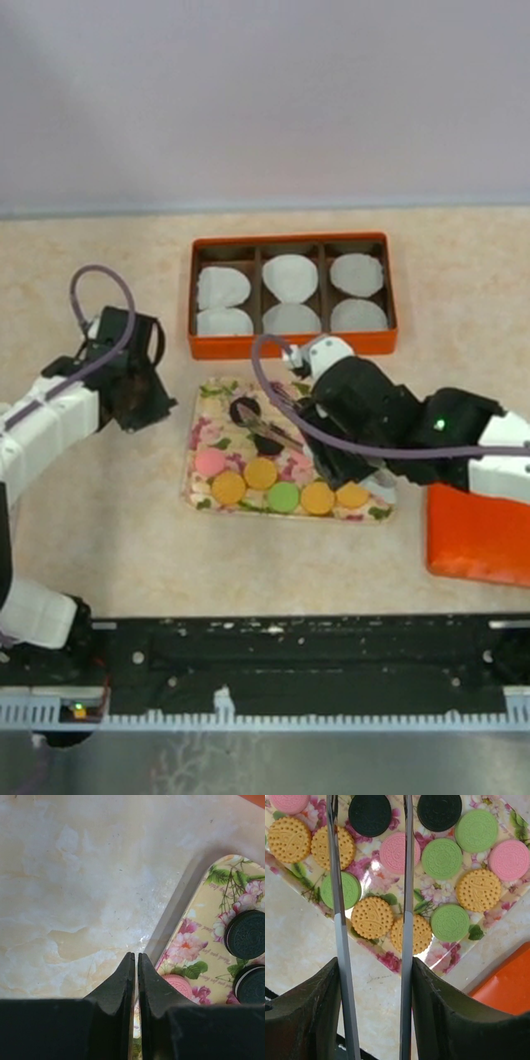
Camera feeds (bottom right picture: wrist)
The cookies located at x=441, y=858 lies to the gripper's right.
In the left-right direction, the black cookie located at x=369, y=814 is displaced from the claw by 1.0 centimetres to the left.
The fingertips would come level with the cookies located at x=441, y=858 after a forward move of 14.4 centimetres.
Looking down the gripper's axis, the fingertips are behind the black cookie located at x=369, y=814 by 17.0 centimetres.
